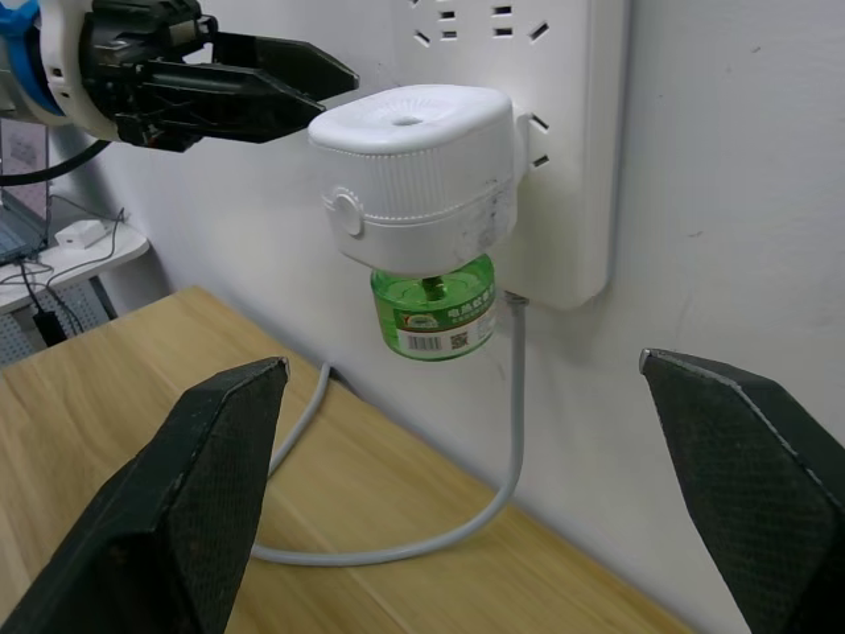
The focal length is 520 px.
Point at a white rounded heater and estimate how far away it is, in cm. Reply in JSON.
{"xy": [417, 171], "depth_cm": 13.5}
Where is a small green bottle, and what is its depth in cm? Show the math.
Location: (436, 317)
Edge pixels: (380, 320), (494, 304)
Span in the image = √((494 - 380)² + (320 - 304)²) = 115 px
True span ≈ 4.0 cm
Depth = focal length × true span / span in the image = 520 × 4.0 / 115 = 18.1 cm
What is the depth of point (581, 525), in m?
0.288
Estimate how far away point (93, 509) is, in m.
0.061
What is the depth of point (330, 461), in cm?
38.7
